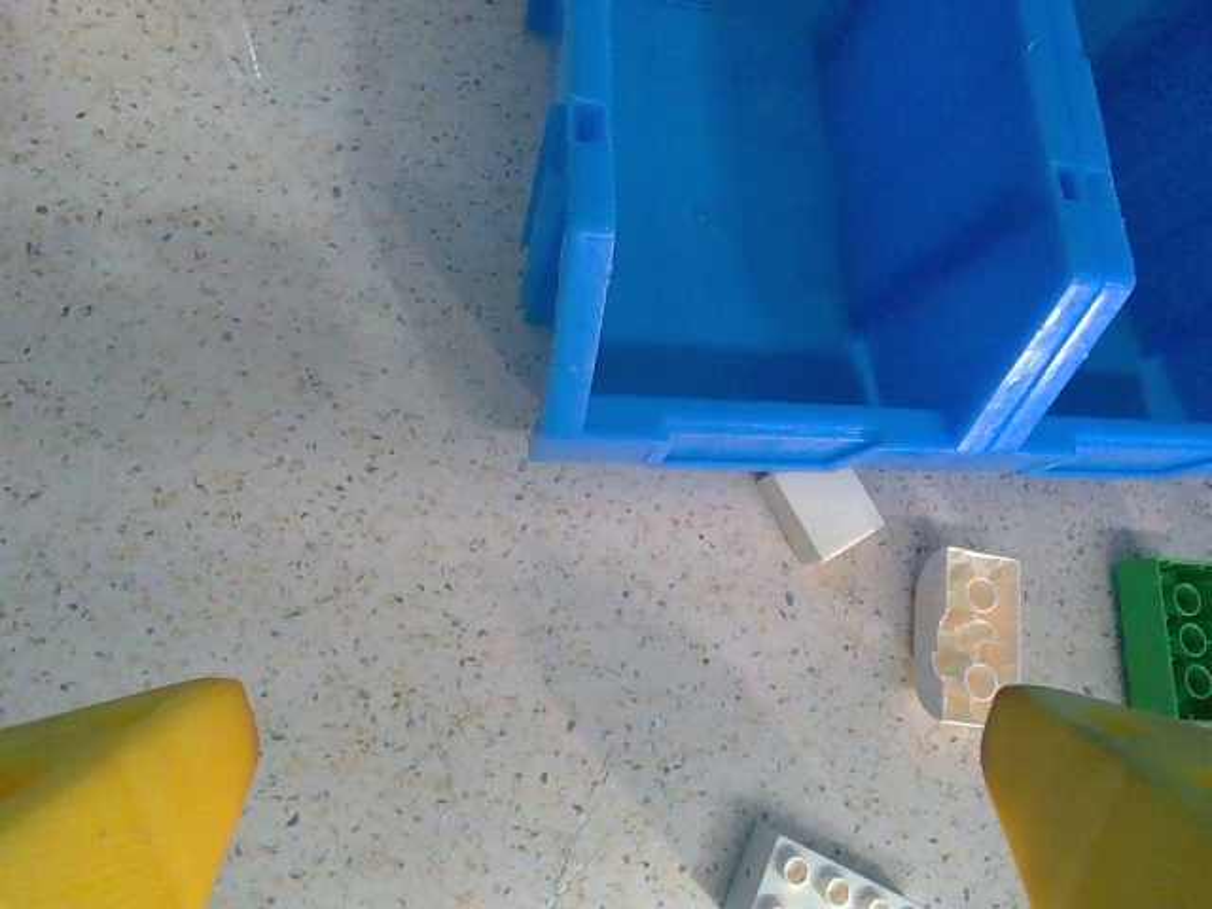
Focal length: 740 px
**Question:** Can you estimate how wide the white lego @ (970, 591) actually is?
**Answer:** Approximately 1.5 in.

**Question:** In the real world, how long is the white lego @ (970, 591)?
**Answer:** Approximately 2.5 in.

